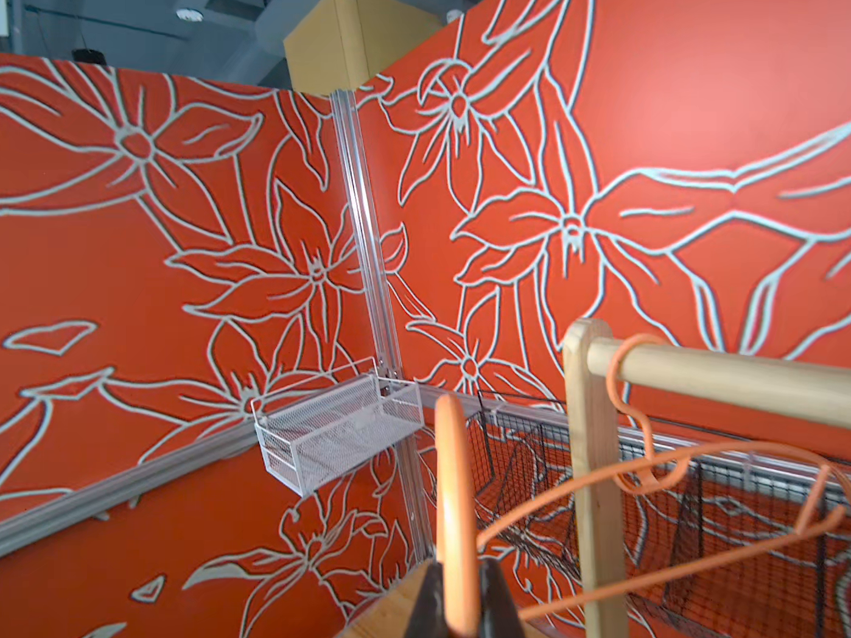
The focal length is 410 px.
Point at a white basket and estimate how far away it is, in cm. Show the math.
Pixel: (320, 434)
Endpoints: (262, 452), (422, 408)
Size in the image = √((422 − 262)² + (452 − 408)²) = 166 px
Actual size ≈ 28.0 cm
Distance = focal length × actual size ÷ size in the image = 410 × 28.0 ÷ 166 = 69.2 cm
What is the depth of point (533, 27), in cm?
50.0
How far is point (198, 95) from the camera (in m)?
0.62
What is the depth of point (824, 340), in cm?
39.1
